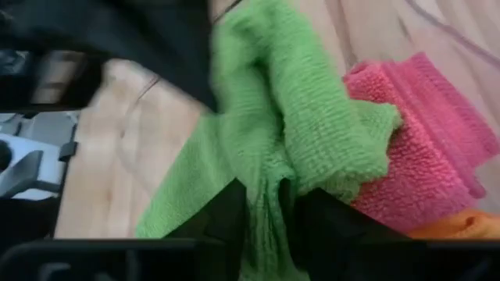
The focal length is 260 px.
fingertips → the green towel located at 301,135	1.1 inches
